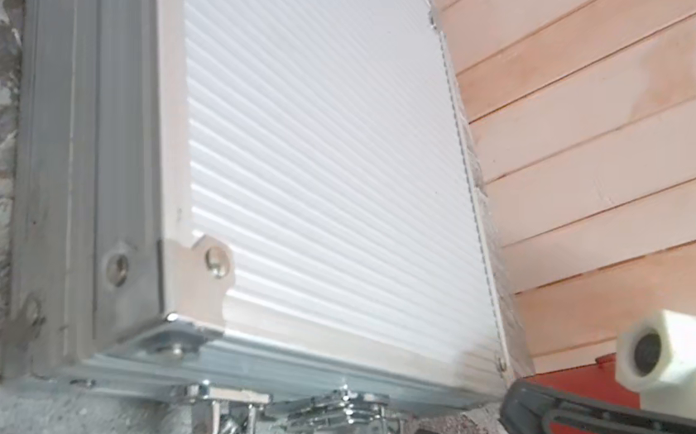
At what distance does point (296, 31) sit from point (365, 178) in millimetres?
48

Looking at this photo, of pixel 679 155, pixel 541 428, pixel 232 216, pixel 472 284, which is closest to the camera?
pixel 232 216

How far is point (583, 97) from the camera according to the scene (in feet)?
2.03

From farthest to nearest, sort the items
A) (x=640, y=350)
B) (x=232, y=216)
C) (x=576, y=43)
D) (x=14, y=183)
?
1. (x=576, y=43)
2. (x=640, y=350)
3. (x=14, y=183)
4. (x=232, y=216)

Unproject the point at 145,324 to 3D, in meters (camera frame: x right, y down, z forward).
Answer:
(-0.038, 0.019, 0.098)

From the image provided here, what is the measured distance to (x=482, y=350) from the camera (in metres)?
0.23

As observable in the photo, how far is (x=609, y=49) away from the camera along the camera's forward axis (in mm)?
612

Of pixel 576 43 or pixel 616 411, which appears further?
pixel 576 43

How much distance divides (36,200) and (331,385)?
94mm

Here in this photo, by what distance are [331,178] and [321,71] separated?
0.119 feet

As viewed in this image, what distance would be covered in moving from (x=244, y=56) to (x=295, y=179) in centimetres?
3.2

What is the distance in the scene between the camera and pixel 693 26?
58.0cm

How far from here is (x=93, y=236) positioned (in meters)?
0.11

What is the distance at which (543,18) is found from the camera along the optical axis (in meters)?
0.64

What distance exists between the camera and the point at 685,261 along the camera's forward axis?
0.56 m

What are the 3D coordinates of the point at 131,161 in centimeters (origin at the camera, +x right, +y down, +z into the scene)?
(-4.5, -1.0, 11.3)

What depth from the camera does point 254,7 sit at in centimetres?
16.1

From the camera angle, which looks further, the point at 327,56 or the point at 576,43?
the point at 576,43

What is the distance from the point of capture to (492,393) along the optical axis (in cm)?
22.8

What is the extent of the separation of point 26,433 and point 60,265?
0.04m

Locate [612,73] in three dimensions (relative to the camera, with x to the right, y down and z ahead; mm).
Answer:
(252, -124, 609)

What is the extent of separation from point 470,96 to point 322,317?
566mm

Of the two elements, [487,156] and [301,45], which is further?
[487,156]
